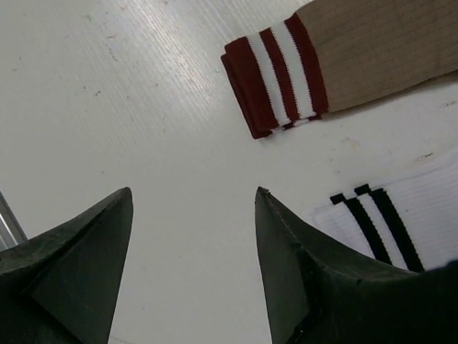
**A vertical partition drawn in the image halfway between the sock located at (406, 24) and the maroon-and-white striped cuff splits the picture in two. Which part holds the maroon-and-white striped cuff: left or right?**
left

**To line the maroon-and-white striped cuff up vertically with the sock located at (406, 24) in the picture, must the maroon-and-white striped cuff slide to the left?**
no

